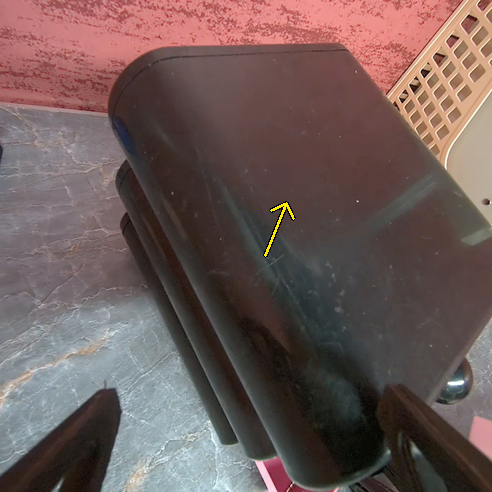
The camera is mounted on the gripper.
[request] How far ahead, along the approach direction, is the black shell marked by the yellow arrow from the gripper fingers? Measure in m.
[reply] 0.058 metres
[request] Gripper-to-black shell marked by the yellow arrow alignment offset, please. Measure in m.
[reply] right 0.016 metres / up 0.046 metres
